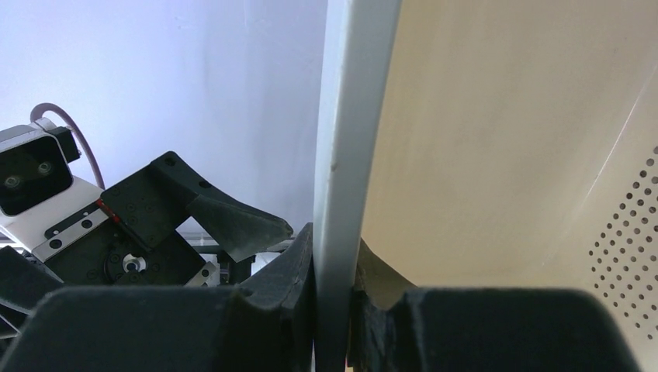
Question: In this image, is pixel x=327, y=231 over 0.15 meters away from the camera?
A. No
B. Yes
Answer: A

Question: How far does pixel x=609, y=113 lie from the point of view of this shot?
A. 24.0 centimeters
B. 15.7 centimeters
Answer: A

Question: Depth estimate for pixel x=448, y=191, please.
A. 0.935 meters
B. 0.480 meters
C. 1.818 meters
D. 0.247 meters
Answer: D

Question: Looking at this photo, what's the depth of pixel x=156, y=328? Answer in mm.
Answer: 31 millimeters

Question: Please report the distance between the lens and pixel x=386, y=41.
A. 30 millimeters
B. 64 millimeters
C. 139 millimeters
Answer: B

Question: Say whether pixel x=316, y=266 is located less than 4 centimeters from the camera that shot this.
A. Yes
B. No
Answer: B

